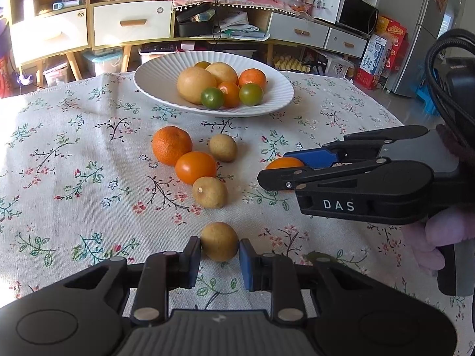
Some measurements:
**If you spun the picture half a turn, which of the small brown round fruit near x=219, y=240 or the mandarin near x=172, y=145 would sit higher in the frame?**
the small brown round fruit

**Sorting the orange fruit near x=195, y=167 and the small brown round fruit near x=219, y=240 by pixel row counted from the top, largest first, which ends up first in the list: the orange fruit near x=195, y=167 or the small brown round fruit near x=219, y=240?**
the small brown round fruit

